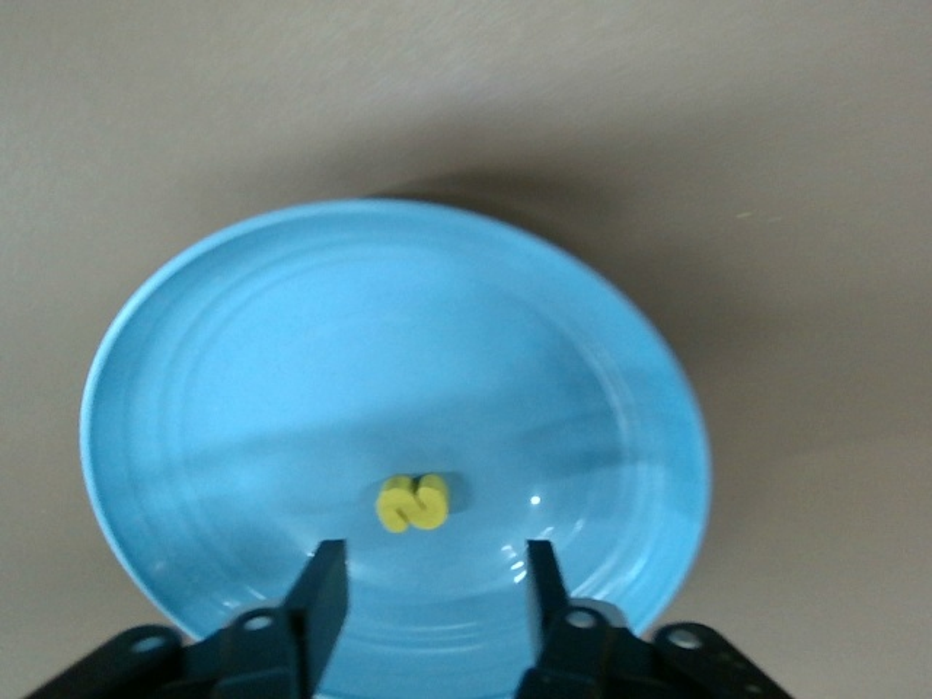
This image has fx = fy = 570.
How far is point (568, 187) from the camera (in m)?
0.162
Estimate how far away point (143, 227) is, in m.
0.170
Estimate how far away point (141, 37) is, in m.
0.149
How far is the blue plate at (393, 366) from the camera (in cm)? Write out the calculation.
Physical size ≈ 18.9 cm
Edge pixels: (80, 449), (707, 449)
Apparent size = 707 - 80 = 627 px
Depth = focal length * physical size / apparent size = 570 * 18.9 / 627 = 17.2 cm
